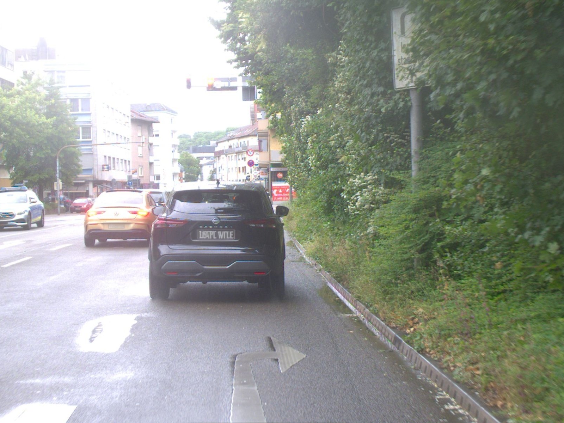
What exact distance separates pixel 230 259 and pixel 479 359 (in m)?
6.53

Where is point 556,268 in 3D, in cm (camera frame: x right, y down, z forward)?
(174, 36, 767)

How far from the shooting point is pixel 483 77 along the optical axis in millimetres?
7429

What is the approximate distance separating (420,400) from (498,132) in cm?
208

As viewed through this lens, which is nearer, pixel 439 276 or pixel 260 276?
pixel 439 276

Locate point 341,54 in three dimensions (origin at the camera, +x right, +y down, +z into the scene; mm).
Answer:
(839, -2193, 16952)

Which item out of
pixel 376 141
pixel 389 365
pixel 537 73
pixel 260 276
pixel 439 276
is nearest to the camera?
pixel 537 73

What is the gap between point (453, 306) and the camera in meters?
10.9

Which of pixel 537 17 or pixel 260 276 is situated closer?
pixel 537 17

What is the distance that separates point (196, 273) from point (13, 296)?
3.23 metres

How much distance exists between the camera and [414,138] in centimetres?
1557

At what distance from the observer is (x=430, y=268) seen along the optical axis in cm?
1251

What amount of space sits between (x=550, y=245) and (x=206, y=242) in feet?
25.4

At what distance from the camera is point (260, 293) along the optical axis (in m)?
15.2

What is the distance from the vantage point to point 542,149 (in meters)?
9.03

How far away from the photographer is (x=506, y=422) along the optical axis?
22.7 ft

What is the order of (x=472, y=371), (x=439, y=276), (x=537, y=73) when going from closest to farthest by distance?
1. (x=537, y=73)
2. (x=472, y=371)
3. (x=439, y=276)

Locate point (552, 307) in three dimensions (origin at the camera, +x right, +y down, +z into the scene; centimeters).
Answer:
(197, 69, 882)

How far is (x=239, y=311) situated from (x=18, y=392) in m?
6.32

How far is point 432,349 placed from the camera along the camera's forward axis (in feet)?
33.8

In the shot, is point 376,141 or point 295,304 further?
point 295,304

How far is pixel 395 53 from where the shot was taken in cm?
1323

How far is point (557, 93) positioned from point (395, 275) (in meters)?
6.04
